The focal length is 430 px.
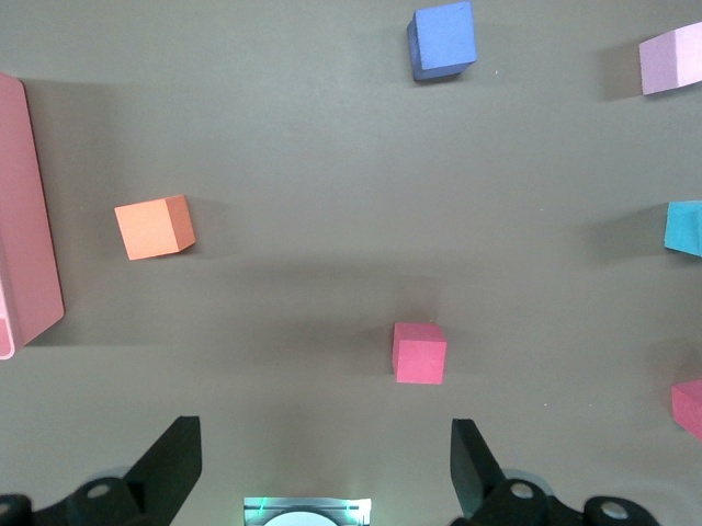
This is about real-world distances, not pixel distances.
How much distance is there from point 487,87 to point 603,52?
14.2 centimetres

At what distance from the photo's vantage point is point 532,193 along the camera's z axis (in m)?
0.543

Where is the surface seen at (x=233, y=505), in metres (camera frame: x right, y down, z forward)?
(-0.189, 0.372, 0.658)

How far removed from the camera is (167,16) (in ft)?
1.593

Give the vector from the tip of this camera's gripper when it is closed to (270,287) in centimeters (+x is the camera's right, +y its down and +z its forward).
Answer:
(-10.2, -3.6, 40.4)

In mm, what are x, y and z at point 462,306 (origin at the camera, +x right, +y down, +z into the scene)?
(147, 53, 581)

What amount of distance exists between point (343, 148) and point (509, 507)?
47.6cm

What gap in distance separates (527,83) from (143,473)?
1.810ft

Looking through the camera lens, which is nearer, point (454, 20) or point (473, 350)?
point (454, 20)

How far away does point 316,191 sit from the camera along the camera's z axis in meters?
0.538

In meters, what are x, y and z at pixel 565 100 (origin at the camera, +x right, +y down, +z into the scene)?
(0.258, -0.205, 0.515)

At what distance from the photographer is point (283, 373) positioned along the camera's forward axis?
60.1 centimetres

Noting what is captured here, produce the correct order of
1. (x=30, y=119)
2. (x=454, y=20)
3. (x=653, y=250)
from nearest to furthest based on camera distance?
(x=454, y=20)
(x=30, y=119)
(x=653, y=250)

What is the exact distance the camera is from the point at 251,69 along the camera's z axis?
1.643ft

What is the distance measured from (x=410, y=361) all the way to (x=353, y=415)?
5.90 inches

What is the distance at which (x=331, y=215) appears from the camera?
1.790 ft

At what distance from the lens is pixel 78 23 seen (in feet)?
1.593

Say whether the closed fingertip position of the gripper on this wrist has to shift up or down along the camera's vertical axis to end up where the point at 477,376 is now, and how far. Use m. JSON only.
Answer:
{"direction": "down", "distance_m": 0.094}

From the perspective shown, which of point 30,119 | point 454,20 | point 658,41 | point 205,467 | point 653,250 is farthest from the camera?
point 205,467

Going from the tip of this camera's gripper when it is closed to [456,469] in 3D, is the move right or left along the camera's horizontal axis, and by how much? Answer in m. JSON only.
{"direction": "right", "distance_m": 0.044}

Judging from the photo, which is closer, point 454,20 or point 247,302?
point 454,20

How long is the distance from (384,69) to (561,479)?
65.3 cm

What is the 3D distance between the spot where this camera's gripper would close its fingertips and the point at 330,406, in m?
0.473

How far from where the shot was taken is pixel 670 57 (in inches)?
18.27

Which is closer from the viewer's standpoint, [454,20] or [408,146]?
[454,20]

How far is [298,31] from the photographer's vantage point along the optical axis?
1.611ft

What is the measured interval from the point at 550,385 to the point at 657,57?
0.436m
